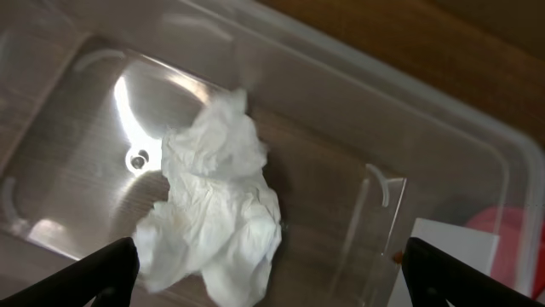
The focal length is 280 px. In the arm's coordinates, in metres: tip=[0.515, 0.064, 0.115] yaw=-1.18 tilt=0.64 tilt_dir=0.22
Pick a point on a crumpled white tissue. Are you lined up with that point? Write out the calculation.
Crumpled white tissue: pixel (217, 205)
Going straight down, the gripper lands at: (254, 229)
Error right in the image ≈ -0.023 m
Error up in the image ≈ 0.015 m
Image right, in the arm's axes = (cos(yaw), sin(yaw)) = (cos(-1.18), sin(-1.18)) = (0.381, -0.925)
Image up, in the arm's axes = (-sin(yaw), cos(yaw)) = (0.925, 0.381)
Move = error right · image right + error up · image up = -0.023 · (0.381, -0.925) + 0.015 · (0.925, 0.381) = (0.005, 0.027) m
Target = tip + move = (0.515, 0.064) + (0.005, 0.027) = (0.520, 0.091) m
Distance to move = √(0.005² + 0.027²) = 0.027 m
Lined up (within 0.02 m)? 0.027 ≥ 0.02, so no
